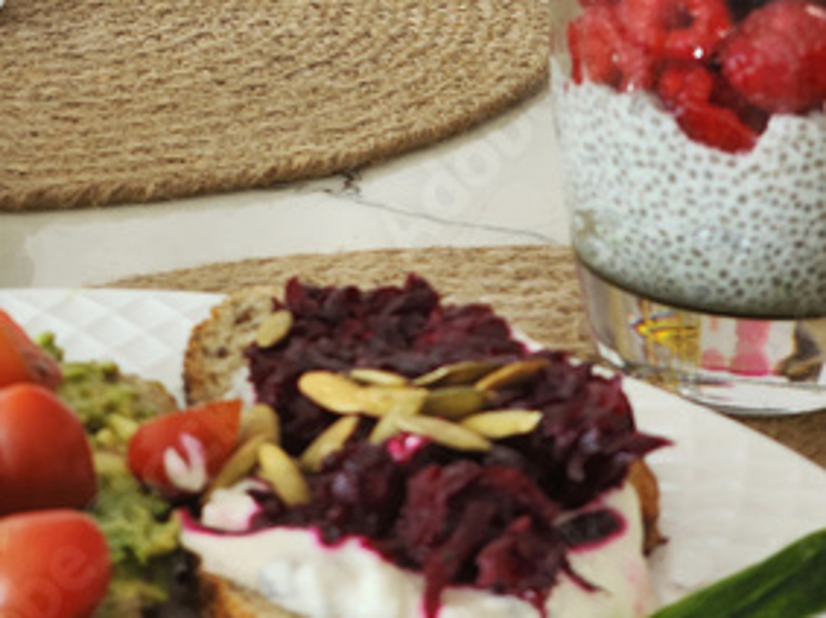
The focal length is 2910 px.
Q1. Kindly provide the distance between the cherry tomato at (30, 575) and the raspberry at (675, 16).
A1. approx. 18.4 cm

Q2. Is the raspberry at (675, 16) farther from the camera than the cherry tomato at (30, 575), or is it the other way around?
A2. the raspberry

